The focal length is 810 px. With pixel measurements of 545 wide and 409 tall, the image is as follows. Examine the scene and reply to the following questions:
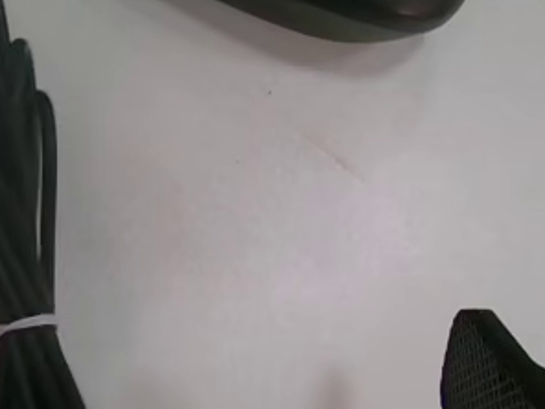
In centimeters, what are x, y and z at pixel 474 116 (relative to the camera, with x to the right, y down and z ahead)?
(5.7, -2.5, 24.8)

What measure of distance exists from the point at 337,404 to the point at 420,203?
2.42 inches

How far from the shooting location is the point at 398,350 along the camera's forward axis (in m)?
0.23

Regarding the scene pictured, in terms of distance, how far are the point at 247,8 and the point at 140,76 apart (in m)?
0.04

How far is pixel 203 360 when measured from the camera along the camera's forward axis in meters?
0.20

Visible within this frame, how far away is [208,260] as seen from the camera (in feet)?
0.67

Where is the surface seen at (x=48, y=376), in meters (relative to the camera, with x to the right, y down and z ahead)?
(-0.048, 0.037, 0.166)

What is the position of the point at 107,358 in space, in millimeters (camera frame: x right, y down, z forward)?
(-40, 37, 189)

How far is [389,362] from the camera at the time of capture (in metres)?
0.22

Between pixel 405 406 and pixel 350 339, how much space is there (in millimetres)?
25

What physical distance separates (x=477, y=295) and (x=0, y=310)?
136 mm

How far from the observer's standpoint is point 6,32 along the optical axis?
7.25 inches

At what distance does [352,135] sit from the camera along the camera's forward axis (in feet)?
0.76

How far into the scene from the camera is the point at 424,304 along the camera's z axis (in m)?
0.23

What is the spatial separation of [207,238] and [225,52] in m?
0.05

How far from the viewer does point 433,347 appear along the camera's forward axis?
23.1 centimetres

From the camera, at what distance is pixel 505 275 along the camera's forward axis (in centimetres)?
24.3

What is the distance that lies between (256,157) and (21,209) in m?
0.07
